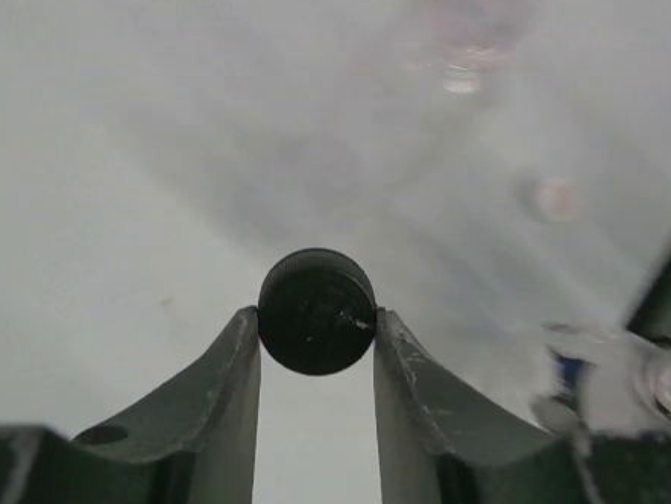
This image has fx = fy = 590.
(1) Depth reading at the black bottle cap at pixel <316, 311>?
Solution: 136 mm
(2) Please tell me whether point <606, 0> or point <55, 246> is farther from the camera.
Solution: Point <606, 0>
(3) How far is point <129, 134> from me, looking through this camera?
Solution: 366 mm
(4) What is the direct line distance between point <544, 331> and point <76, 390>?
Solution: 261 mm
(5) Where along the depth axis is point <76, 390>, counting from the camera?
Solution: 328 mm
(6) How far away from the viewer does point <544, 331> sit?
Solution: 325 mm
